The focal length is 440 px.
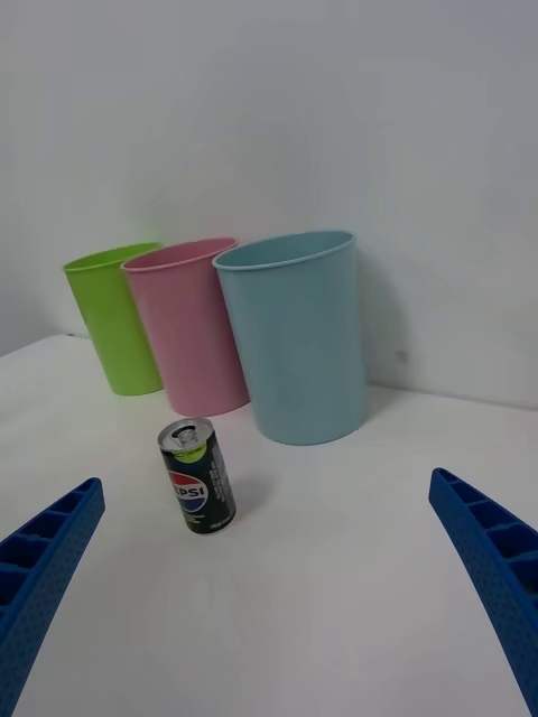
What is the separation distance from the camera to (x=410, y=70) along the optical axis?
432 millimetres

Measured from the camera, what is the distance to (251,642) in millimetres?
321

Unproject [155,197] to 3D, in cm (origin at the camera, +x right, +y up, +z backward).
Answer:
(-17.8, 26.8, -71.6)

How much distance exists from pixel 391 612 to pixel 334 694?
0.232 ft

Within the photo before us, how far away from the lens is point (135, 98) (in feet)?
2.124

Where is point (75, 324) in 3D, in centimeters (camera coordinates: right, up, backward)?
(-46.4, 9.2, -108.0)

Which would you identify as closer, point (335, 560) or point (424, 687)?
point (424, 687)

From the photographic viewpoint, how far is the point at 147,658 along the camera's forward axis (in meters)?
0.324

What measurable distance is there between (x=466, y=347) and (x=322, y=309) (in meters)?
0.199

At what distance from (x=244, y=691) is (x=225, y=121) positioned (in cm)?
61.1

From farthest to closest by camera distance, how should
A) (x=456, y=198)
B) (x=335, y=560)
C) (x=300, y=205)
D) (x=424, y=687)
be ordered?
(x=300, y=205)
(x=456, y=198)
(x=335, y=560)
(x=424, y=687)

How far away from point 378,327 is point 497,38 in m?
0.317

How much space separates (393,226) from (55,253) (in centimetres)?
77.7

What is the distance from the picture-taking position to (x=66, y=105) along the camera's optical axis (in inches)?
29.12

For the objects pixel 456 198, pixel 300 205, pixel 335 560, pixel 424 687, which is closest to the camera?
pixel 424 687

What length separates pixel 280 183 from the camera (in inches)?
22.49

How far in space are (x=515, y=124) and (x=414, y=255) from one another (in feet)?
0.514

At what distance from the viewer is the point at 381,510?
16.31 inches

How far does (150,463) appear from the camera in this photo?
1.818 feet

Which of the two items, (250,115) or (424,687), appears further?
(250,115)

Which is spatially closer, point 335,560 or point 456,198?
point 335,560

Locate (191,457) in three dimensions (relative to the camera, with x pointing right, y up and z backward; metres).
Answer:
(-0.064, -0.084, -0.388)

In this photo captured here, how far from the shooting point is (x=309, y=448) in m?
0.520
